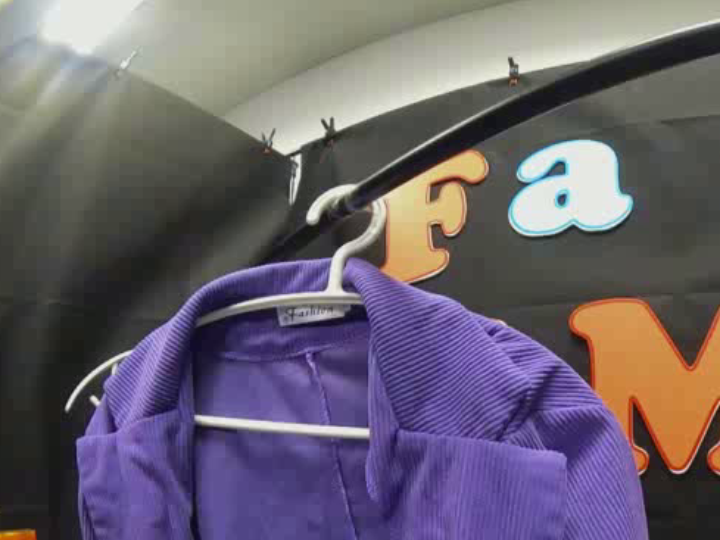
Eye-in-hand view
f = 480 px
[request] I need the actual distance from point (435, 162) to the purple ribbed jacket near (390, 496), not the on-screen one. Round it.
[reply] 23 centimeters
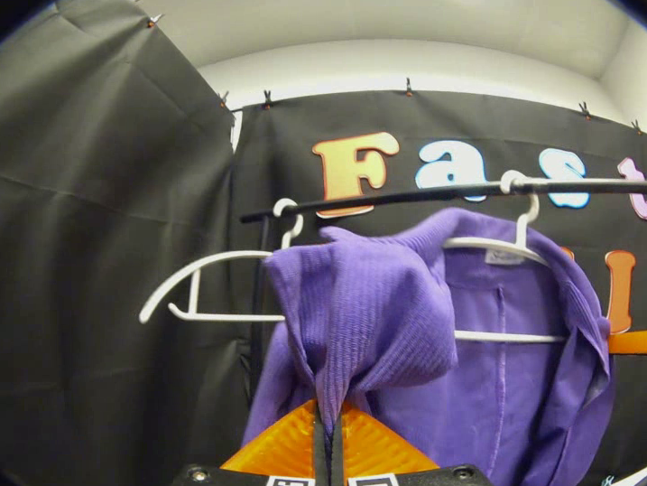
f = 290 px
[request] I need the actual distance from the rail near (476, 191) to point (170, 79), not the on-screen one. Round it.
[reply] 84 centimeters
